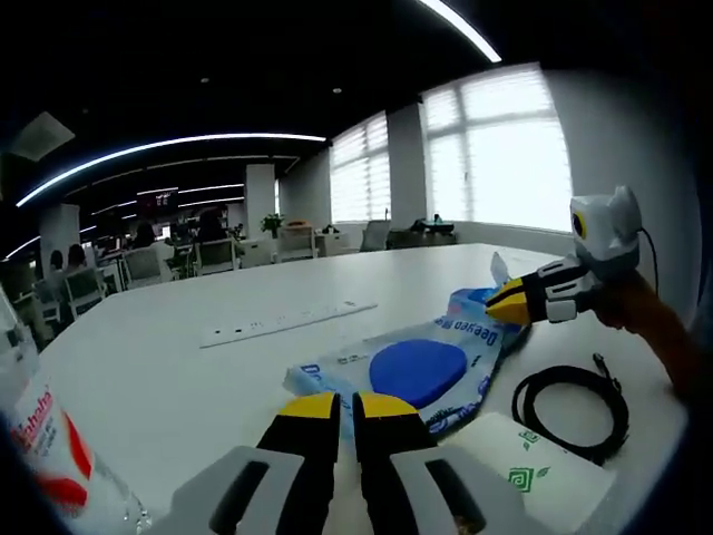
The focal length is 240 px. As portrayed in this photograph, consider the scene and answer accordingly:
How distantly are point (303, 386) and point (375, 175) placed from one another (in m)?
3.720

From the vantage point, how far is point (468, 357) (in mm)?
217

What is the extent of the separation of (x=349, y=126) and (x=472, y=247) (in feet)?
11.887

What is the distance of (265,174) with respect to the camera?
512.9 centimetres

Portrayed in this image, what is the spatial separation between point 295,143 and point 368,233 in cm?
328.7

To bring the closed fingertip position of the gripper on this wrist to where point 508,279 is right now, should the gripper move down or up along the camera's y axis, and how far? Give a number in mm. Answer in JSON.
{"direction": "up", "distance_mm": 56}

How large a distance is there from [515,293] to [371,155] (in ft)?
12.523

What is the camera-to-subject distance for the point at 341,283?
57.2 cm

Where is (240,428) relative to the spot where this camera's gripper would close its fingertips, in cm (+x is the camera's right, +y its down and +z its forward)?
(-8.6, 6.4, 2.0)

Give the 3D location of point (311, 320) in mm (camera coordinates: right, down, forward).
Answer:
(-63, 58, 359)

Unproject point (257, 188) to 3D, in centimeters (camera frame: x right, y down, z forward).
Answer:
(-230.9, -229.9, 511.9)

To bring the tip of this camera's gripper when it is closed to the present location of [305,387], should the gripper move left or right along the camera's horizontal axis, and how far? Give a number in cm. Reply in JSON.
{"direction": "left", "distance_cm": 3.3}

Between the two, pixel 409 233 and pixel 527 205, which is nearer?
pixel 527 205

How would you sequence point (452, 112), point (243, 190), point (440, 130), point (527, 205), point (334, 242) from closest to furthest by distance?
point (527, 205) → point (452, 112) → point (440, 130) → point (334, 242) → point (243, 190)

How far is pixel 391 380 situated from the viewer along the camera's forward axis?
0.601 ft

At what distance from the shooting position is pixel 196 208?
461.6 cm

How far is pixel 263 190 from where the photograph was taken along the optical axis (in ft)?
17.043

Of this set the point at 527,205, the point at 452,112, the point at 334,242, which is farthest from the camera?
the point at 334,242

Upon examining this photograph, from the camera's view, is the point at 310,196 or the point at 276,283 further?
the point at 310,196

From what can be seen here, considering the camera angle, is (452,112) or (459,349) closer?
(459,349)

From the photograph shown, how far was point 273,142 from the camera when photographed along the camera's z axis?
13.595ft

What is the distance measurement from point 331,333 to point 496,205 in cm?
232.4

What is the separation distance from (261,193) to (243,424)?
5.929 meters

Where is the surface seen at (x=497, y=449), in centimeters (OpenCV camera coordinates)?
(6.2, 7.1, 6.7)

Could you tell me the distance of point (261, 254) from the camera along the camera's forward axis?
2.881 m

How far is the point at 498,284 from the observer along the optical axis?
11.33 inches

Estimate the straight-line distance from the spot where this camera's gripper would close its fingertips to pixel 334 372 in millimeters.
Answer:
74
